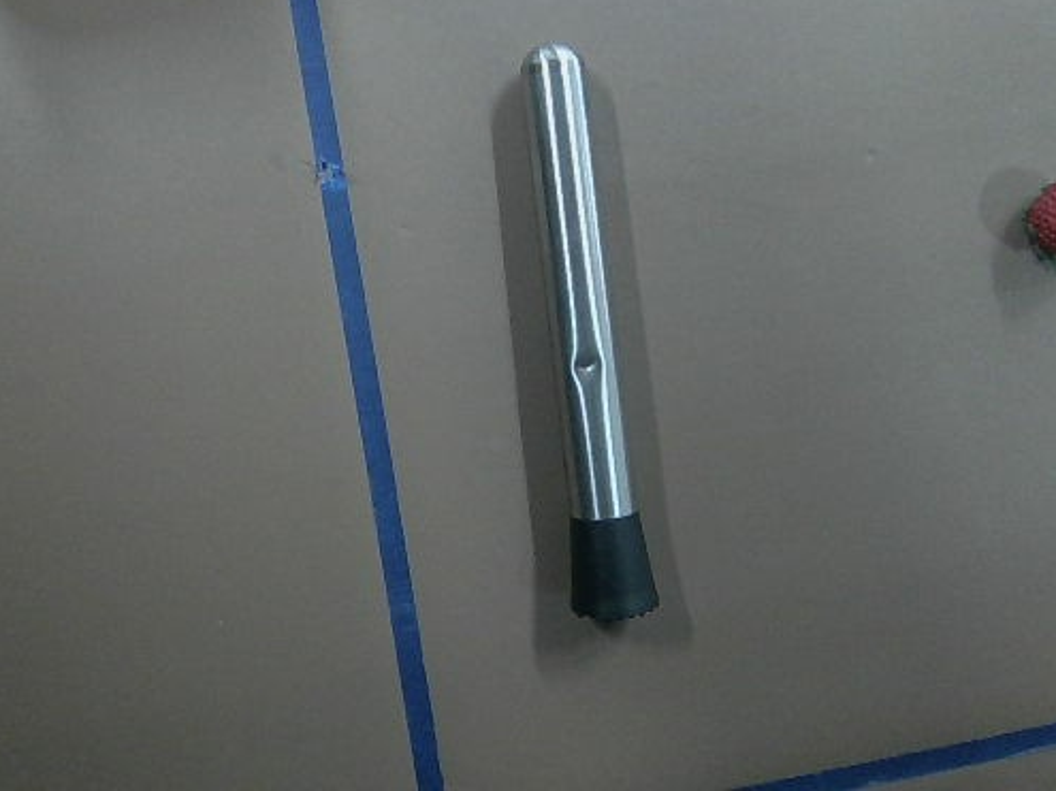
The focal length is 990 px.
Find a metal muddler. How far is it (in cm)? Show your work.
Position in the image: (613, 576)
Edge pixels: (566, 48), (616, 619)
Span in the image = sqrt((616 - 566)**2 + (619 - 48)**2) = 573 px
Physical span ~ 20.6 cm
Depth = focal length * physical span / span in the image = 990 * 20.6 / 573 = 35.6 cm
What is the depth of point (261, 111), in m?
0.37
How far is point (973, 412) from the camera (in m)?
0.39
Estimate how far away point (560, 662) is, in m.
0.38
